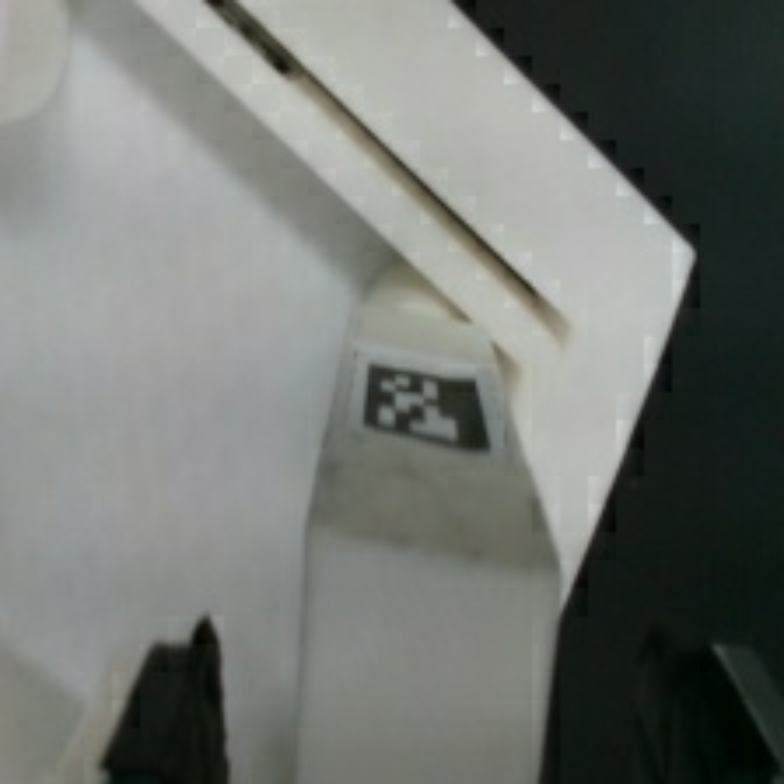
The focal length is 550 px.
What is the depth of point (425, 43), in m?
0.112
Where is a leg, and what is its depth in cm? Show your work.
Location: (428, 526)
Edge pixels: (309, 521), (543, 533)
Span in the image = √((543 − 309)² + (533 − 521)²) = 234 px
Actual span ≈ 2.9 cm
Distance = focal length × actual span ÷ span in the image = 550 × 2.9 ÷ 234 = 6.8 cm
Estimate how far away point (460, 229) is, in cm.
12.2
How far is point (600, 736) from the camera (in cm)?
17.5
